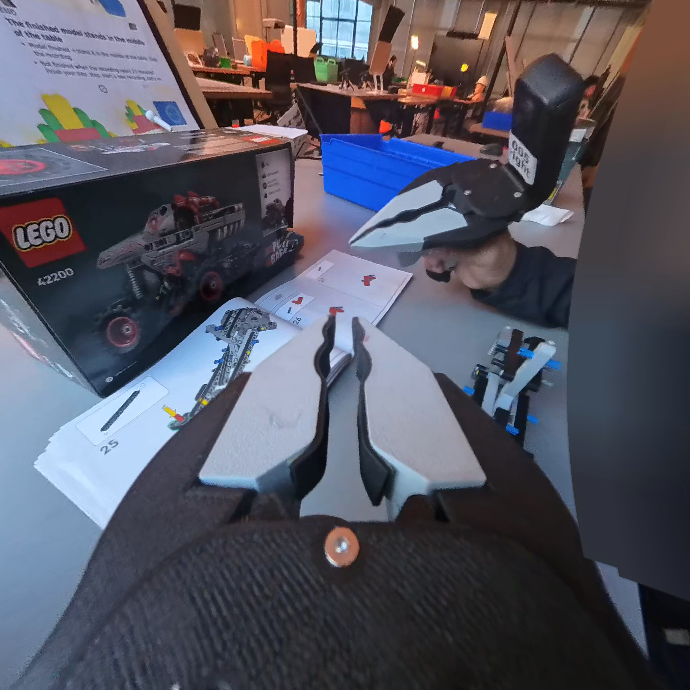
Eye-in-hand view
- Looking at this photo, what's the depth of point (438,485)? Answer in inches. Reply in plain English.
- The distance from the camera to point (438,485) comes out to 2.5 in.
- which of point (308,35) and point (156,120) does the camera see from farther away
Reply in plain English.
- Seen from the camera, of point (308,35) and point (156,120) the further one is point (308,35).
- What is the depth value of point (300,448)? Answer in inches. Reply in plain English.
- The camera is separated from point (300,448) by 2.8 in.
- What is the distance between the camera and point (445,199)? Answer in inches. Reply in plain English.
- Point (445,199) sits 11.0 in from the camera.
